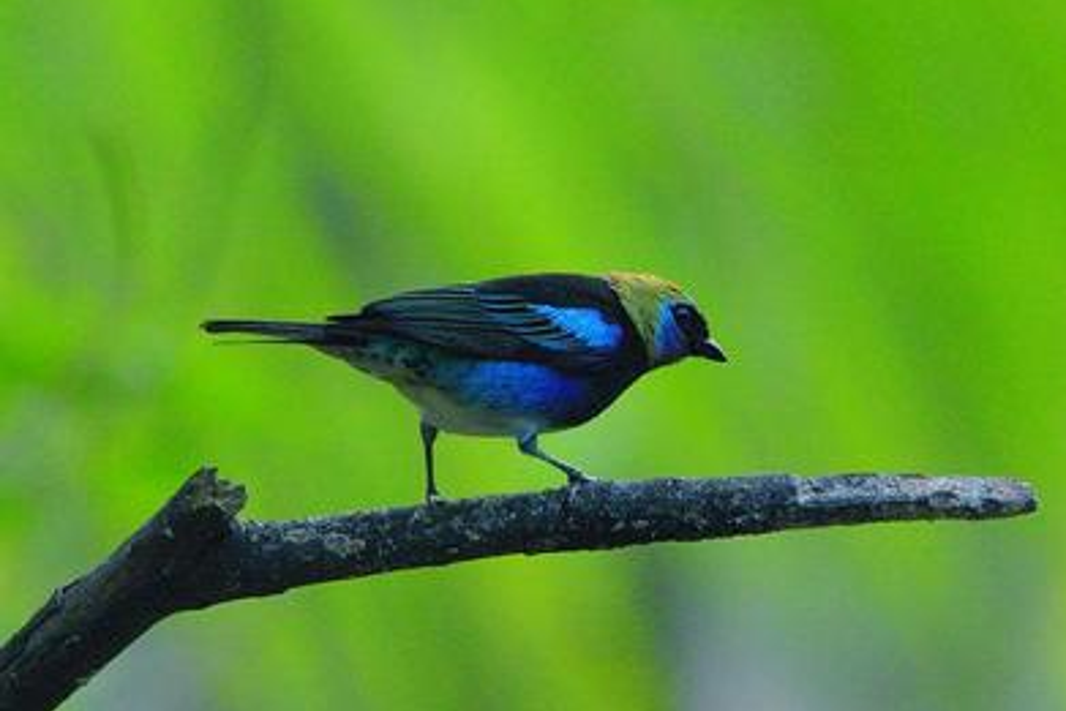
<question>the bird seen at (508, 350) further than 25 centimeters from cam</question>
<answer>Yes</answer>
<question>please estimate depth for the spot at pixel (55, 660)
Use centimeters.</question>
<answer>43.5 centimeters or so.</answer>
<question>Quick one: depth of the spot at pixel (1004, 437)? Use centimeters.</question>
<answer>Looks like 34.6 centimeters.</answer>
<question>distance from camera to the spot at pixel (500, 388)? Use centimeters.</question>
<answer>Looks like 61.6 centimeters.</answer>
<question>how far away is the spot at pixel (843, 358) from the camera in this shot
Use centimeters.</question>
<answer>34.9 centimeters.</answer>
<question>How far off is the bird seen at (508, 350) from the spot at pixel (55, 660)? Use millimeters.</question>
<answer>Approximately 210 millimeters.</answer>
